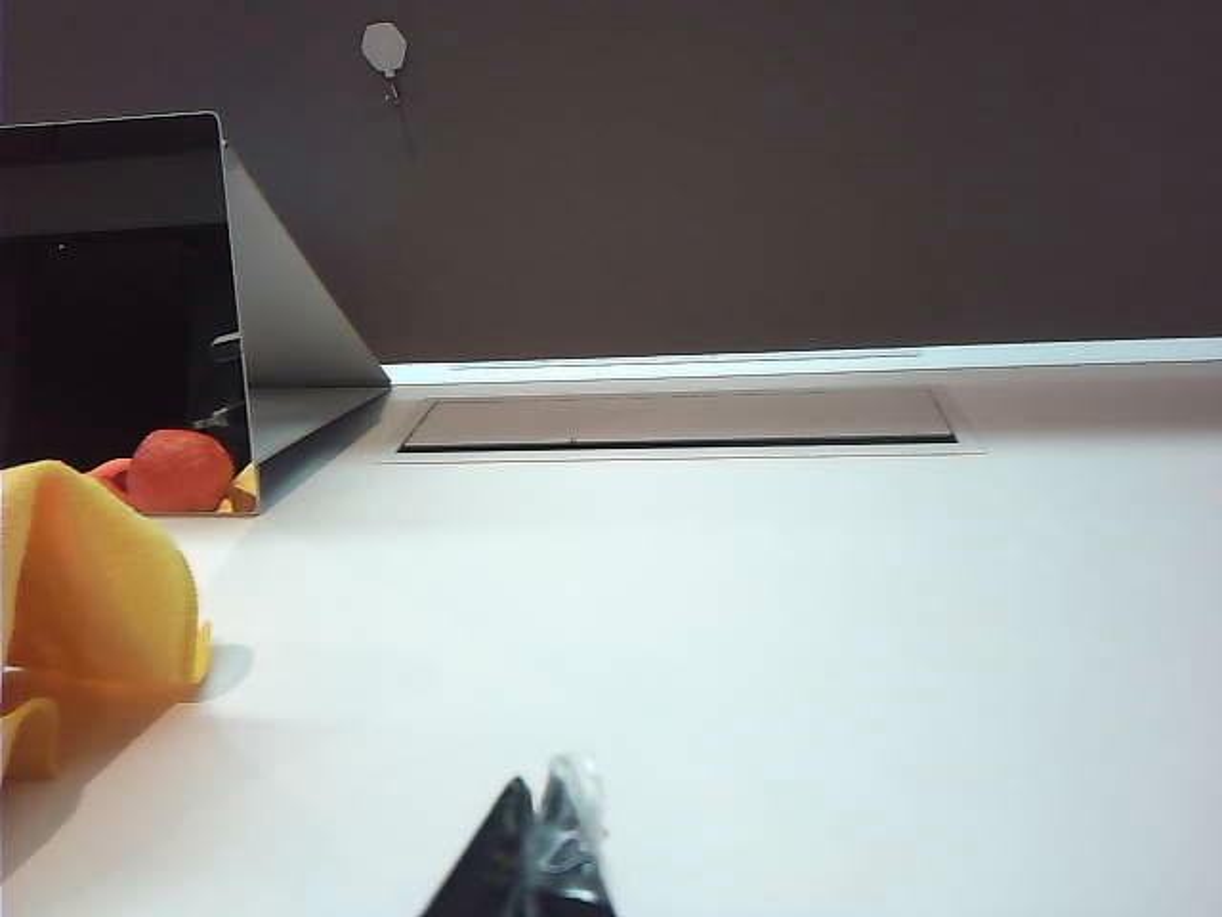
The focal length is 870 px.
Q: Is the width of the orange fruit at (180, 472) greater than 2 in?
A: Yes
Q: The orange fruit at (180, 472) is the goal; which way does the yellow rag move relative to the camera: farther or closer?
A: farther
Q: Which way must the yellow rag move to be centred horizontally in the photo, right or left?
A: right
